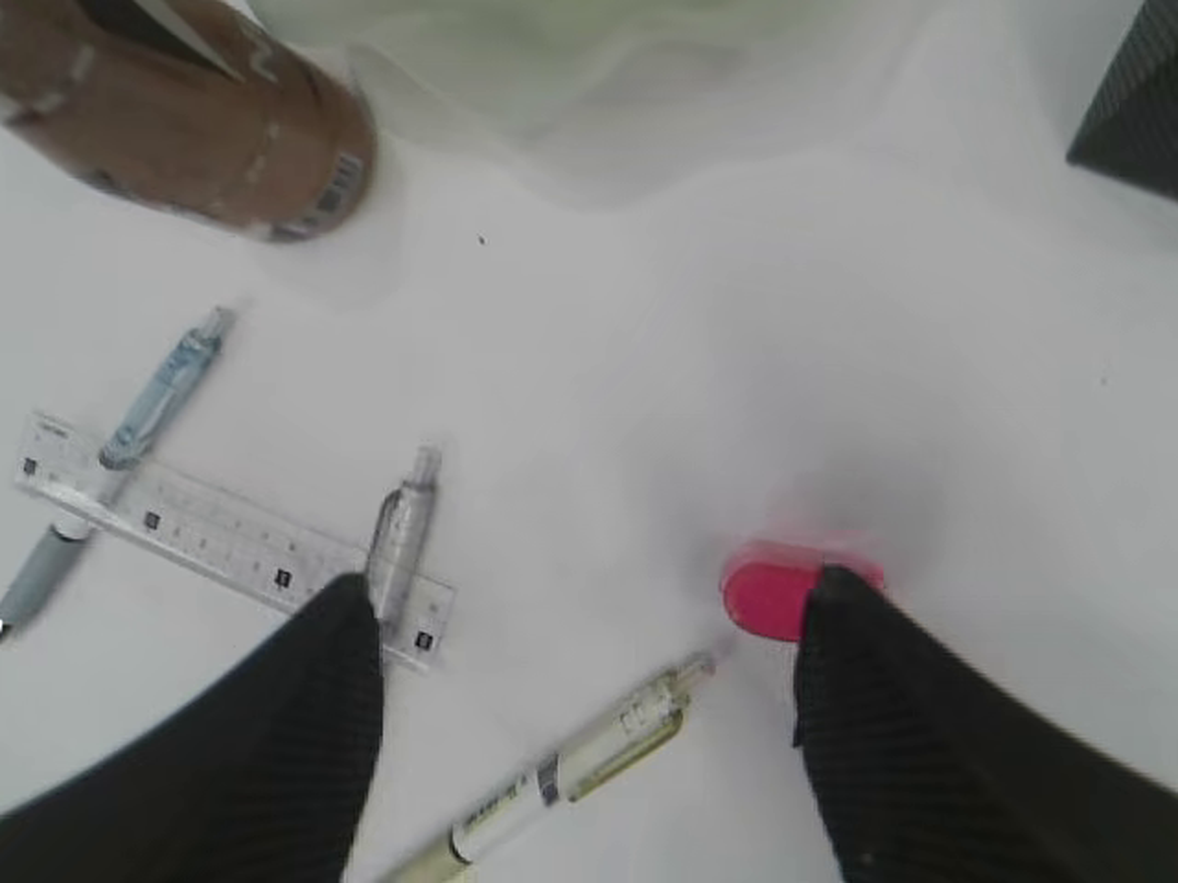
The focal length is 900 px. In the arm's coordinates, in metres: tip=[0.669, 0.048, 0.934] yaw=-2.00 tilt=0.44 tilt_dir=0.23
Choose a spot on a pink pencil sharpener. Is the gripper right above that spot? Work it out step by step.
Pink pencil sharpener: at (772, 595)
Where the gripper would land: (713, 451)
Offset right in the image ≈ 0.020 m
Offset up in the image ≈ -0.031 m
Image right, in the arm's axes = (cos(yaw), sin(yaw)) = (cos(-2.00), sin(-2.00)) = (-0.416, -0.909)
Image up, in the arm's axes = (-sin(yaw), cos(yaw)) = (0.909, -0.416)
Move = offset right × image right + offset up × image up = 0.020 × (-0.416, -0.909) + (-0.031) × (0.909, -0.416) = (-0.036, -0.005) m
Goal = tip + move = (0.669, 0.048) + (-0.036, -0.005) = (0.633, 0.043) m
Length of the move = √((-0.036)² + (-0.005)²) = 0.036 m
Lined up (within 0.02 m)? 0.036 ≥ 0.02, so no
